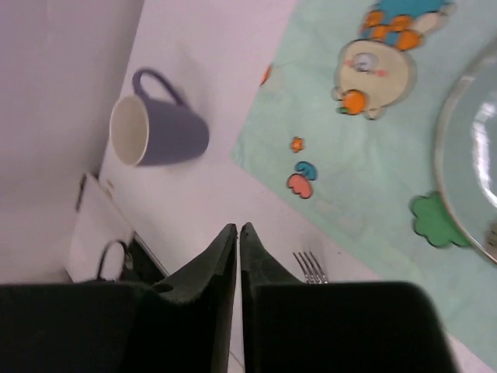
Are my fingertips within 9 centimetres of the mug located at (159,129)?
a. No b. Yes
a.
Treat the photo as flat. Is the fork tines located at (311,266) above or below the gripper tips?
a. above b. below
b.
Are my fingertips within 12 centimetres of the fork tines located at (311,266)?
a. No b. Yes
a.
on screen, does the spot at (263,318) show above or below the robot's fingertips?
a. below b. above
a.
